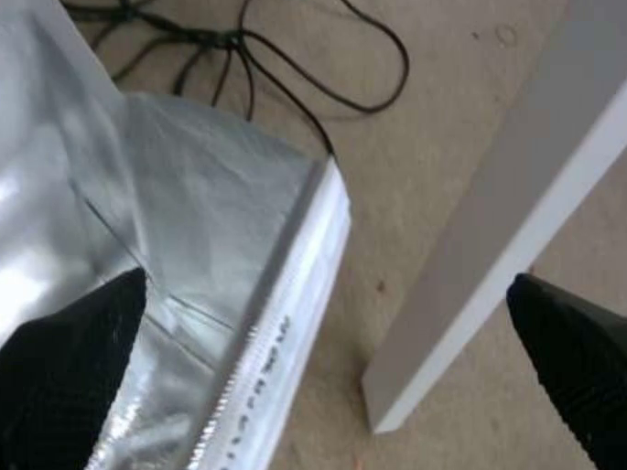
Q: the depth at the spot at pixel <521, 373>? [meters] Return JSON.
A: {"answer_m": 0.497}
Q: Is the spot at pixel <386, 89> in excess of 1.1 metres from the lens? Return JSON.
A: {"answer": false}
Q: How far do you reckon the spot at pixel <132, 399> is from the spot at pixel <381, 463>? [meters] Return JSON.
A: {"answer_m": 0.240}
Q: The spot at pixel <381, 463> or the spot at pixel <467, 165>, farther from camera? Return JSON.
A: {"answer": "spot at pixel <467, 165>"}
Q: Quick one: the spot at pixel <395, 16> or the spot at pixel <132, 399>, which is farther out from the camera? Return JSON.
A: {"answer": "spot at pixel <395, 16>"}
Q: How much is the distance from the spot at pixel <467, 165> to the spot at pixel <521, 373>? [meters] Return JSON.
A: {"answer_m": 0.230}
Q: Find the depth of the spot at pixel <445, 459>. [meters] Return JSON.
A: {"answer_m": 0.438}
